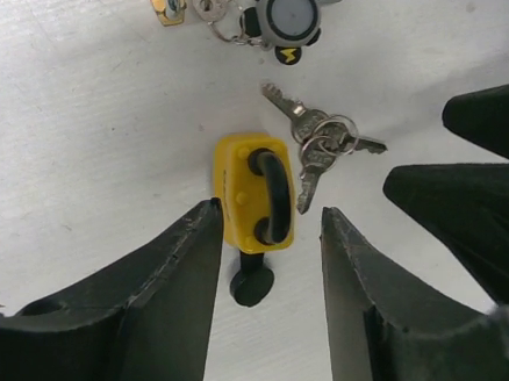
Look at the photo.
[request] Camera distance of the black-headed key @ (250, 286) (centimeters)? A rough figure will do. Number only.
[reply] 24
